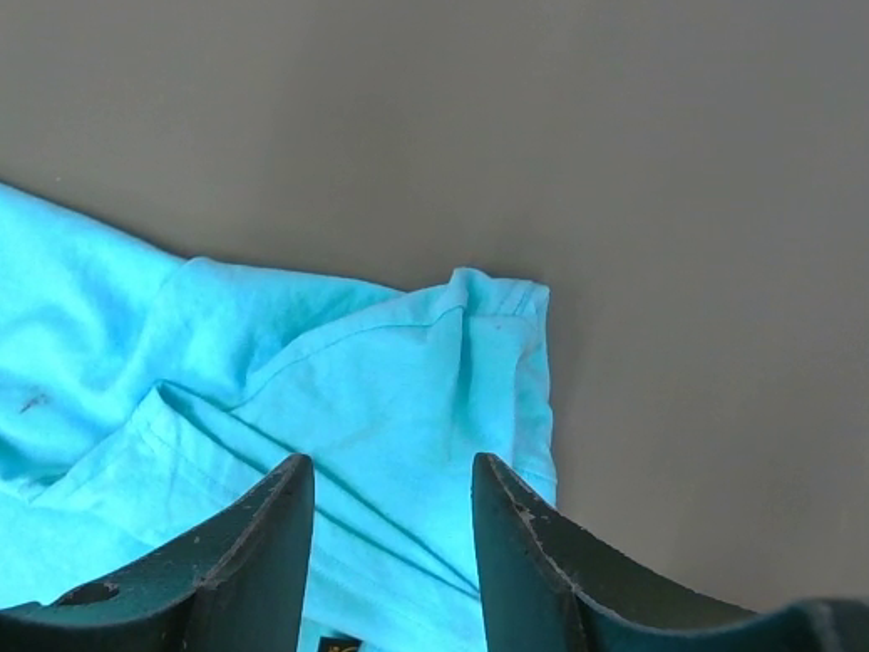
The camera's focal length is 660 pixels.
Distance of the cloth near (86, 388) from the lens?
It's about 254 millimeters away.

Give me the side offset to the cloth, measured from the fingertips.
From here, 122 millimeters left.

